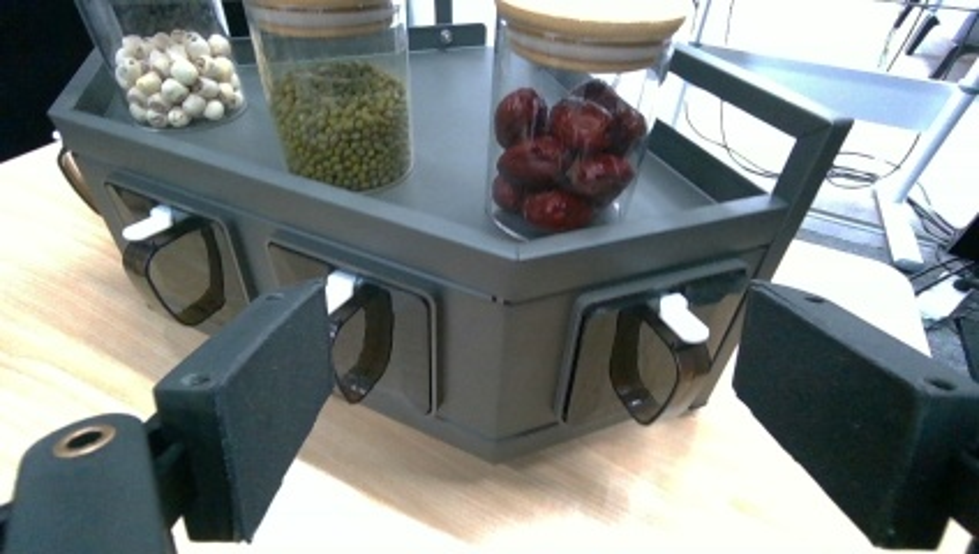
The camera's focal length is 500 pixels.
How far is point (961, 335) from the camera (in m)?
1.196
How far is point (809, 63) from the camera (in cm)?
150.9
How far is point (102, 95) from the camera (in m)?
0.291
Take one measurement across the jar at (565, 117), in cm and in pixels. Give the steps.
Actual size ≈ 5.9 cm
Edges: (490, 113), (649, 122)
Size in the image = sqrt((649 - 490)^2 + (122 - 113)^2) = 159 px
